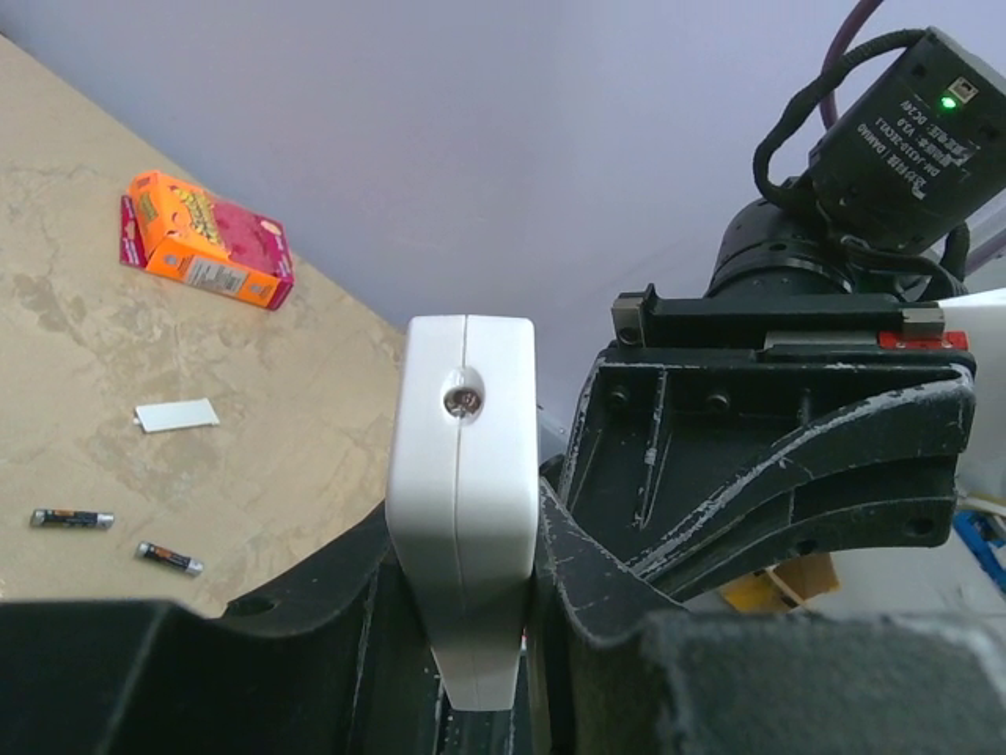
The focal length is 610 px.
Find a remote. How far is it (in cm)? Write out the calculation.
Location: (464, 471)
Endpoints: (385, 510), (536, 514)
Size in the image = √((536 - 385)² + (514 - 510)²) = 151 px
True size ≈ 1.9 cm
Distance = focal length · true size / size in the image = 610 · 1.9 / 151 = 7.7 cm
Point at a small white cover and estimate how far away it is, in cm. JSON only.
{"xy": [176, 414], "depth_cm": 48.6}
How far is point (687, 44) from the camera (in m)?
0.637
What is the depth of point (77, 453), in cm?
41.5
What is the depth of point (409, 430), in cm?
8.0
